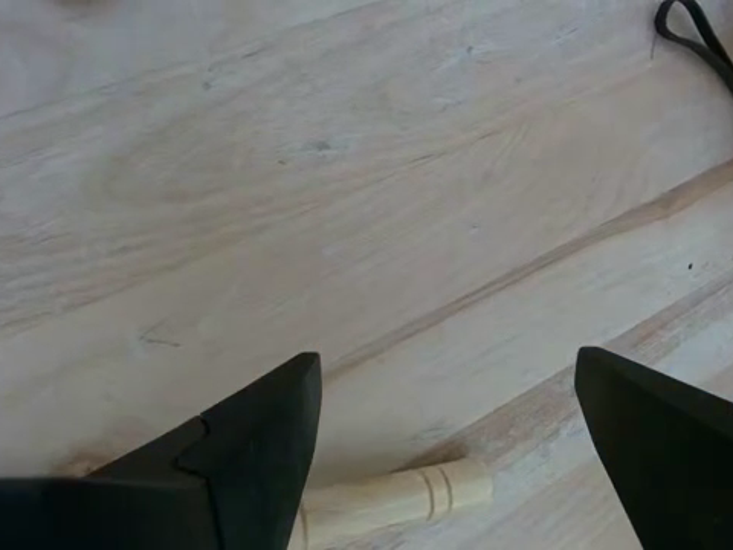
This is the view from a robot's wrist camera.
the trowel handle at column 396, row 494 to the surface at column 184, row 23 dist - 14.6 centimetres
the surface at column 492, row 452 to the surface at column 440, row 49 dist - 14.3 centimetres
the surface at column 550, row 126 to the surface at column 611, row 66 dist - 3.2 centimetres
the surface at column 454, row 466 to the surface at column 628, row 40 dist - 16.1 centimetres
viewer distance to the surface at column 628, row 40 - 16.8 centimetres
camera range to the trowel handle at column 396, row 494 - 15.5 centimetres
